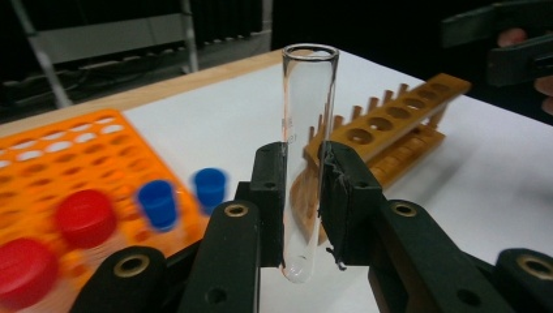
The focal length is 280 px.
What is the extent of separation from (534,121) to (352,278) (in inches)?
16.61

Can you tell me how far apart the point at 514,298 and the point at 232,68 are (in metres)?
0.569

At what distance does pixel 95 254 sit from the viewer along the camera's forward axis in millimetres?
104

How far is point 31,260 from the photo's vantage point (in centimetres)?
9.0

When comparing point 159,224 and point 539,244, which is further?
point 539,244

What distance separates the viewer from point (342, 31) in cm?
120.0

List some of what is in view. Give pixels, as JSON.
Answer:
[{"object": "clear glass tube", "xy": [304, 131]}]

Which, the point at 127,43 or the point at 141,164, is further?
the point at 127,43

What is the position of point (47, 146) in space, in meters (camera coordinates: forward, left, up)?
(0.248, 0.202, 0.009)

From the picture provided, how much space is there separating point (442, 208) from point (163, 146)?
0.311 metres

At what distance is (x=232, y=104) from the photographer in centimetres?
41.7

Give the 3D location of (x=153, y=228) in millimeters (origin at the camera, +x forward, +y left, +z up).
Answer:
(121, 53, -31)

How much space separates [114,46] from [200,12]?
86.9 cm

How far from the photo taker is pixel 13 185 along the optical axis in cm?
21.1

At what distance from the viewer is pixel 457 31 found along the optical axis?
0.844 feet

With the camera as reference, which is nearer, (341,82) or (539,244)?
(539,244)

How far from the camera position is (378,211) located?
0.072 meters

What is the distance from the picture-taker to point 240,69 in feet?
1.854
